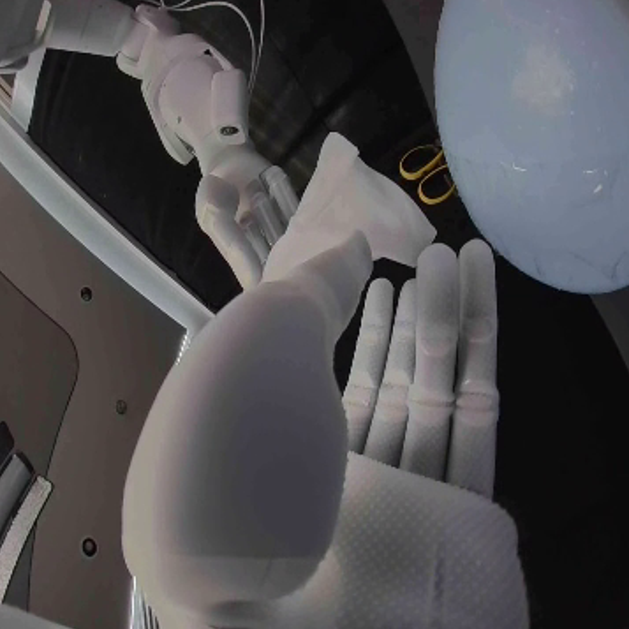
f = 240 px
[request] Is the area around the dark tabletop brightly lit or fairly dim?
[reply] It is fairly dim, with the dark surface showing little detail.
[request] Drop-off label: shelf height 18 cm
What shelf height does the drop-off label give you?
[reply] 18 cm
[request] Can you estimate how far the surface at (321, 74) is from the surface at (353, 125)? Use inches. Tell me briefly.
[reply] I get 9.4 inches.
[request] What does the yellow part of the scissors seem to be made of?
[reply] The yellow handles seem to be made of plastic.
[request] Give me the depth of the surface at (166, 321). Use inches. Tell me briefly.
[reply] Roughly 51.9 inches.
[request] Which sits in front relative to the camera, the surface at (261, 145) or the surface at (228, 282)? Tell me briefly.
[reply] That would be the surface at (261, 145).
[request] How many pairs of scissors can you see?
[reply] I can see one pair of scissors.
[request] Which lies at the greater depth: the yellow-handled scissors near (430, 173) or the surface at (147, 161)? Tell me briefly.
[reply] The surface at (147, 161) is further.
